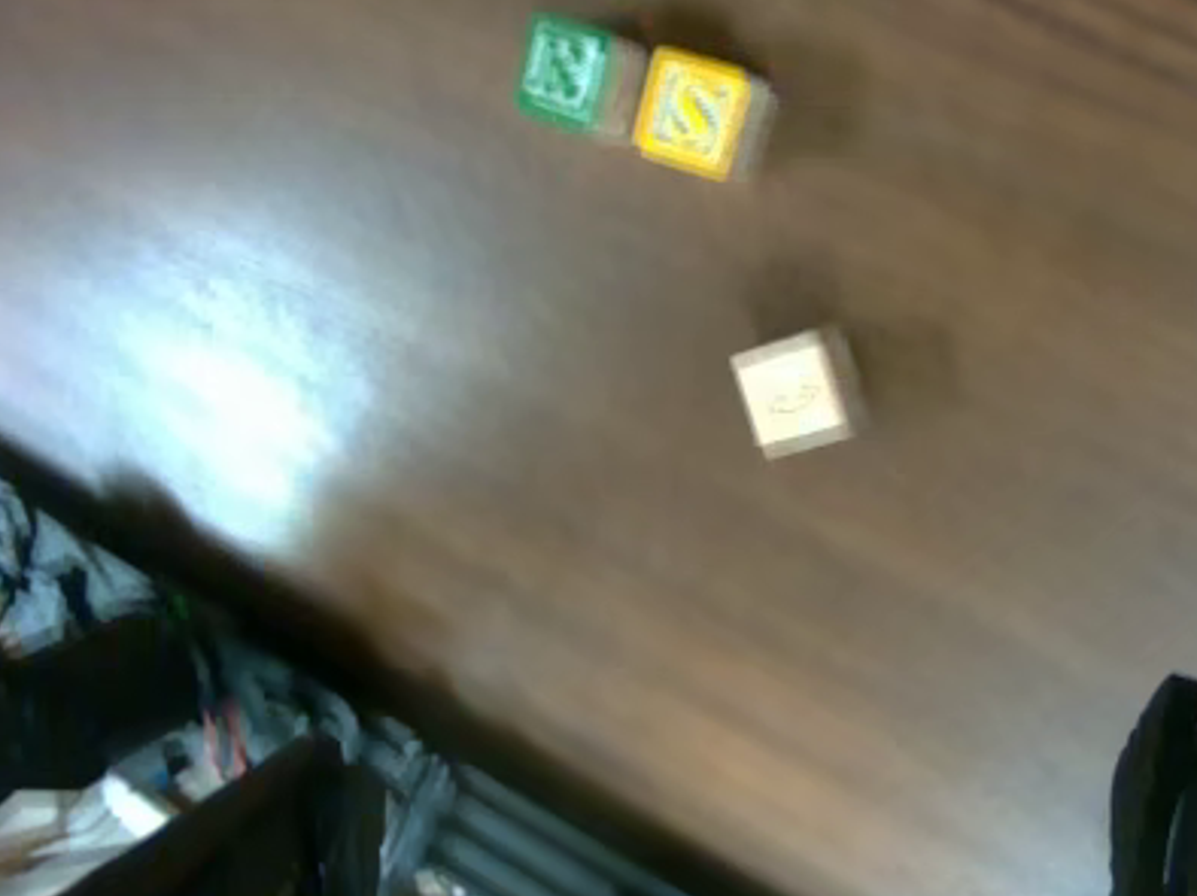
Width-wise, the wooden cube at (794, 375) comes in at 35mm.
